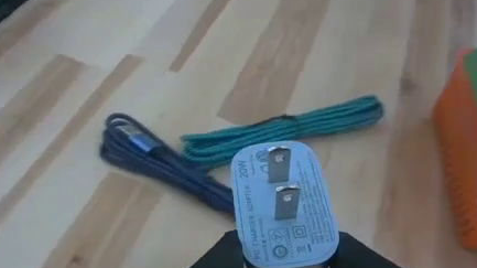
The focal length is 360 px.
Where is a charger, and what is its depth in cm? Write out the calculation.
Pixel: (286, 224)
Endpoints: (238, 233), (332, 213)
Size in pixels = sqrt((332 - 238)^2 + (233 - 213)^2) = 96 px
Actual size: about 2.7 cm
Depth = focal length * actual size / size in pixels = 360 * 2.7 / 96 = 10.1 cm
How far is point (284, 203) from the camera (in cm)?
9.7
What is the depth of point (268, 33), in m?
0.327
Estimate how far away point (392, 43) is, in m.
0.355
